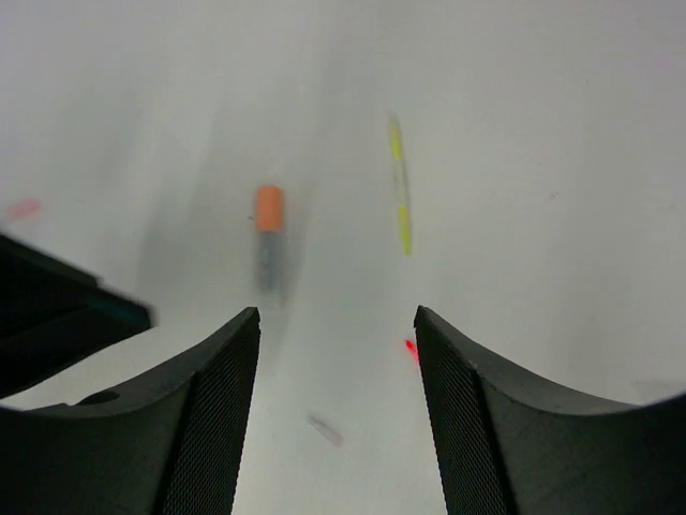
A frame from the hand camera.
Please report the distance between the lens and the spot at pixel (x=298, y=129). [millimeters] It's roughly 420 millimeters from the lens.
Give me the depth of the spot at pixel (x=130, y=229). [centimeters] Roughly 40.7 centimeters from the viewpoint.
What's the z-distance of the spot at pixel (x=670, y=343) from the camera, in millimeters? About 350 millimeters from the camera.
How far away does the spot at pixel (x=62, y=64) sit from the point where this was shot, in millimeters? About 459 millimeters.
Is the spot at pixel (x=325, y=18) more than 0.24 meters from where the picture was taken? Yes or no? Yes.
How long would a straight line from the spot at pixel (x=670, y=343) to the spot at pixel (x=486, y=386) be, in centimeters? It's about 37.0 centimeters.
